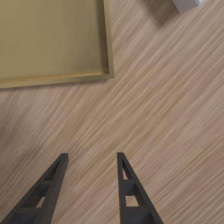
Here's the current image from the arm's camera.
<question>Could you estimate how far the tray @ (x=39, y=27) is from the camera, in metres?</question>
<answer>0.126m</answer>
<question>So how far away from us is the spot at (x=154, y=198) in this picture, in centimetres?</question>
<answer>19.1cm</answer>
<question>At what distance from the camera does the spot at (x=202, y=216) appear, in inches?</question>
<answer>8.0in</answer>
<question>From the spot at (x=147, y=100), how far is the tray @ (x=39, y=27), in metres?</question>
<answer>0.096m</answer>
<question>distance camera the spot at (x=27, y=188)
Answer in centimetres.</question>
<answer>17.9cm</answer>
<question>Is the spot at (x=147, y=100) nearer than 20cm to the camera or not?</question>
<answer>yes</answer>
